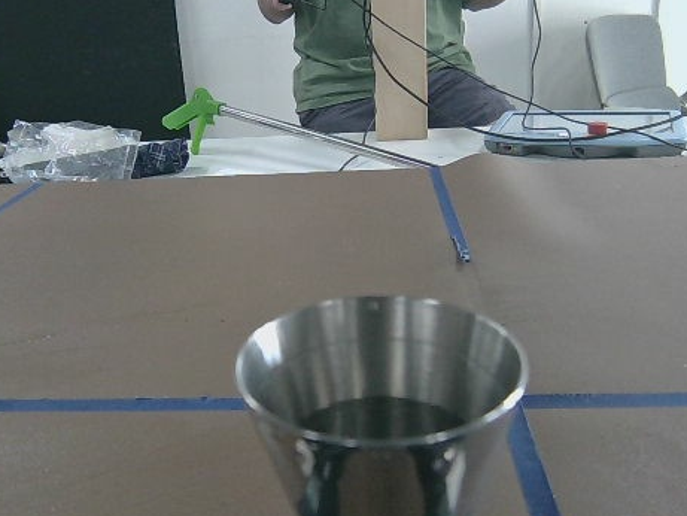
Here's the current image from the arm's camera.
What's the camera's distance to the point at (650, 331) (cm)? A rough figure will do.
36 centimeters
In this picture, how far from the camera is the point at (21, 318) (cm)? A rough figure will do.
41 centimeters
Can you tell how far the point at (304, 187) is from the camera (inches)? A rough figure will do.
25 inches
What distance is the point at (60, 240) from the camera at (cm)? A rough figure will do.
53 centimeters
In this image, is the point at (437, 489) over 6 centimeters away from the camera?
yep
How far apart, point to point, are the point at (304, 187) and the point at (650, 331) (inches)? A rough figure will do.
14 inches
